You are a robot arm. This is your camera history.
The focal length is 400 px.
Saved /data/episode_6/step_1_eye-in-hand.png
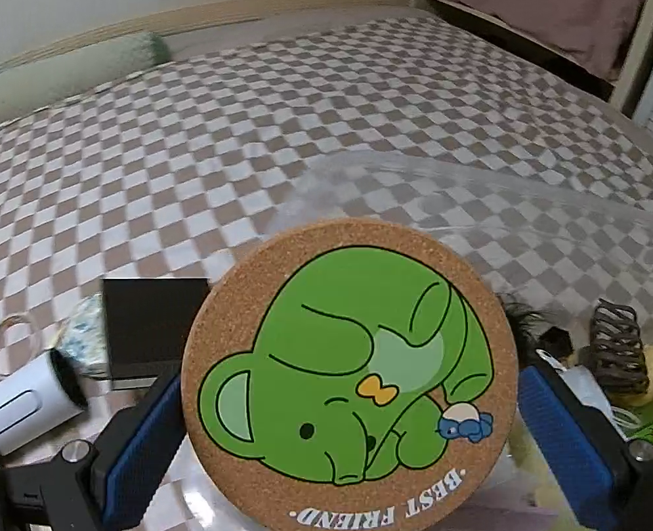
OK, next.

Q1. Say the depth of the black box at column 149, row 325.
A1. Around 34.0 cm.

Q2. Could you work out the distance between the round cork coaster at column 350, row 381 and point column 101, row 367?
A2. Around 34.2 cm.

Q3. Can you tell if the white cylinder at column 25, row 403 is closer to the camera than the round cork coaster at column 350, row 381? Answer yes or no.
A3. No.

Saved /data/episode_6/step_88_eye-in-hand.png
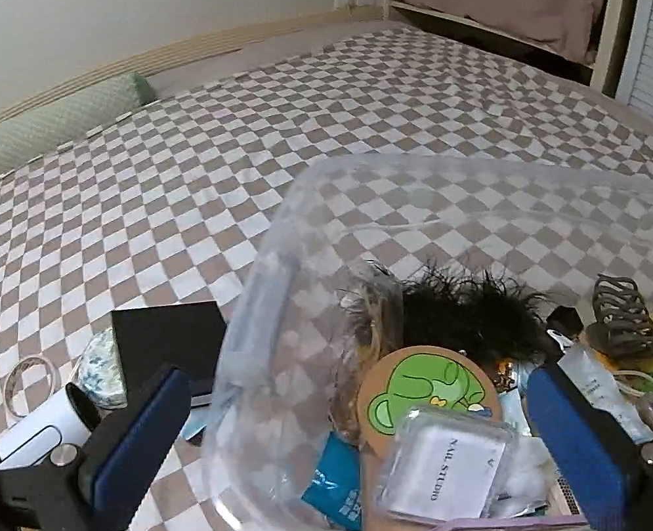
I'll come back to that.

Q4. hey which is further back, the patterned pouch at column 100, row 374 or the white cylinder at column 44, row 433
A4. The patterned pouch.

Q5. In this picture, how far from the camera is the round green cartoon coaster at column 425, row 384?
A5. Around 25.6 cm.

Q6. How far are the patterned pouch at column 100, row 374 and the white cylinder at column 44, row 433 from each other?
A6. Around 9.1 cm.

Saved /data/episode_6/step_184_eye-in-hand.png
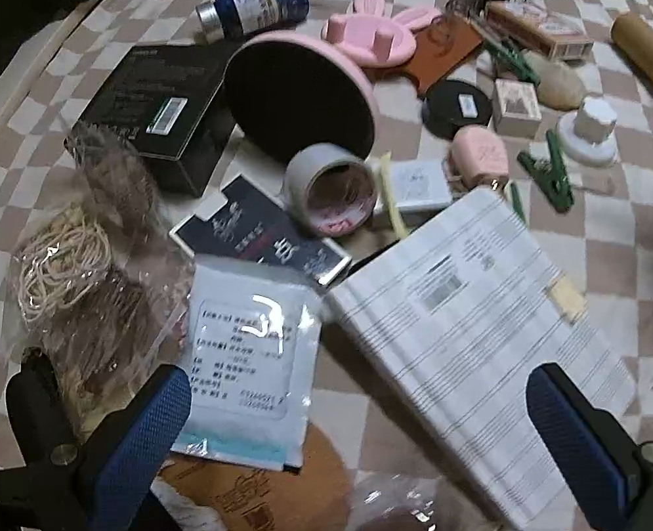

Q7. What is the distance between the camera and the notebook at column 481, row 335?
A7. Around 16.7 cm.

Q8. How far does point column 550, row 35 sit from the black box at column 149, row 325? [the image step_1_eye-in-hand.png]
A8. Around 111.2 cm.

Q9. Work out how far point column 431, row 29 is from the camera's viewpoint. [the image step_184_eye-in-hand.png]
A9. Around 28.1 cm.

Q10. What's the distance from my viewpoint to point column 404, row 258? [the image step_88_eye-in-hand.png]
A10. Around 33.0 cm.

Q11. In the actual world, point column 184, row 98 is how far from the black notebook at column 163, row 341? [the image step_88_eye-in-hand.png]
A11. Around 66.6 cm.

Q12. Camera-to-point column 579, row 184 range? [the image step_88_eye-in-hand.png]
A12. Around 26.3 cm.

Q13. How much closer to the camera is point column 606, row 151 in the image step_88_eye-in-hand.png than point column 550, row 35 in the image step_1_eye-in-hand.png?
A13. 16.9 cm.

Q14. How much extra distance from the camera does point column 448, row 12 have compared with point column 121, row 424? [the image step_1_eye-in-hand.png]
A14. Around 106.0 cm.

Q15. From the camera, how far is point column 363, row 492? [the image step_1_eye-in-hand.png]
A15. Around 9.9 cm.

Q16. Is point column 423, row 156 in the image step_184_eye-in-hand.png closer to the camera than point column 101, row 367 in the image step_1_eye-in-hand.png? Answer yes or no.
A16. Yes.

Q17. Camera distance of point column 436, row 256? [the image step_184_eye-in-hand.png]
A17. Around 17.8 cm.

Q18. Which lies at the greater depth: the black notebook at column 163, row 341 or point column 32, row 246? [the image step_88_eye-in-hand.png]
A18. Point column 32, row 246.

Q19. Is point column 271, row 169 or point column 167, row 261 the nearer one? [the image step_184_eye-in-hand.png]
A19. Point column 167, row 261.

